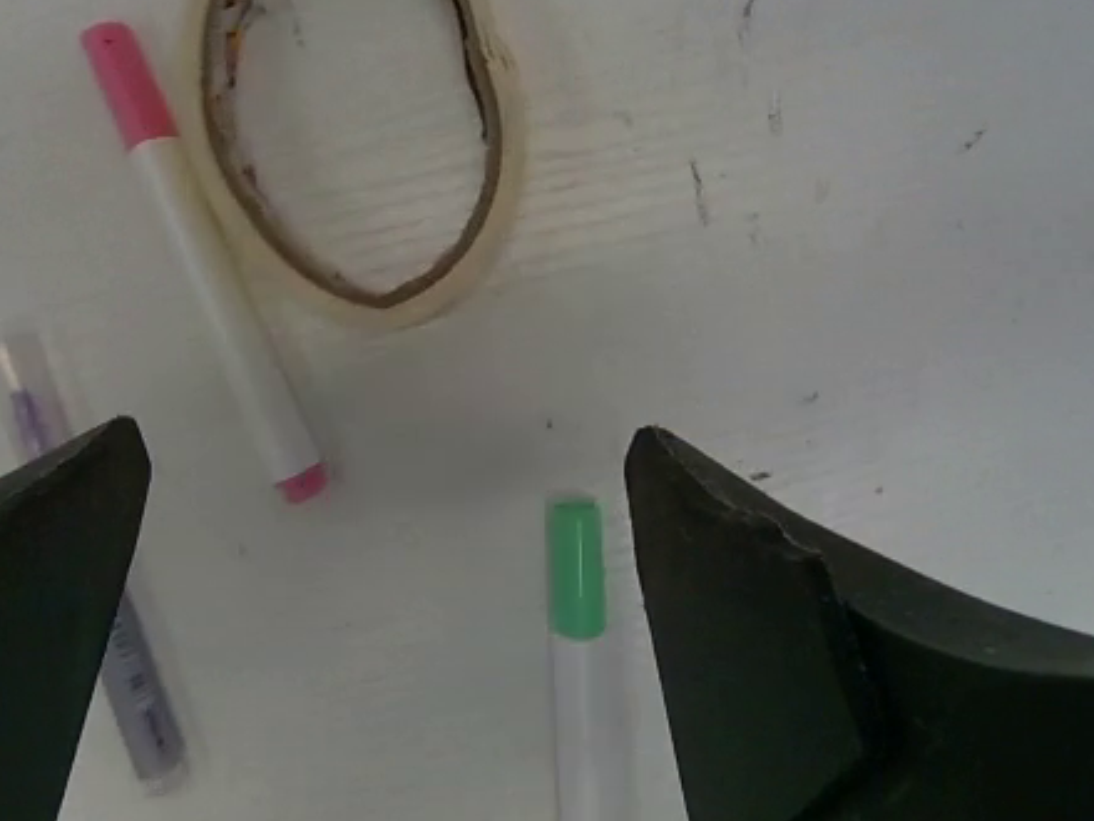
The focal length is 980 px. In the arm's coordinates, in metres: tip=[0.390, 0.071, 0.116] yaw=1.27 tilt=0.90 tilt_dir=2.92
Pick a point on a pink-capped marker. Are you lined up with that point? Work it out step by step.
Pink-capped marker: pixel (140, 110)
Going straight down, the gripper lands at: (435, 416)
Gap right in the picture ≈ -0.069 m
Gap up in the picture ≈ 0.072 m
Picture right, in the arm's axes = (cos(yaw), sin(yaw)) = (cos(1.27), sin(1.27)) = (0.296, 0.955)
Picture up, in the arm's axes = (-sin(yaw), cos(yaw)) = (-0.955, 0.296)
Move = gap right × picture right + gap up × picture up = -0.069 × (0.296, 0.955) + 0.072 × (-0.955, 0.296) = (-0.089, -0.045) m
New position = tip + move = (0.390, 0.071) + (-0.089, -0.045) = (0.301, 0.026) m
Length of the move = √((-0.089)² + (-0.045)²) = 0.100 m
Lined up (within 0.02 m)? 0.100 ≥ 0.02, so no
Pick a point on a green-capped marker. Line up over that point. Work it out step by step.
Green-capped marker: pixel (578, 600)
Going straight down, the gripper lands at: (435, 416)
Gap right in the picture ≈ 0.034 m
Gap up in the picture ≈ -0.043 m
Picture right, in the arm's axes = (cos(yaw), sin(yaw)) = (cos(1.27), sin(1.27)) = (0.296, 0.955)
Picture up, in the arm's axes = (-sin(yaw), cos(yaw)) = (-0.955, 0.296)
Move = gap right × picture right + gap up × picture up = 0.034 × (0.296, 0.955) + (-0.043) × (-0.955, 0.296) = (0.051, 0.020) m
New position = tip + move = (0.390, 0.071) + (0.051, 0.020) = (0.441, 0.091) m
Length of the move = √(0.051² + 0.020²) = 0.055 m
Lined up already (within 0.02 m)? 0.055 ≥ 0.02, so no
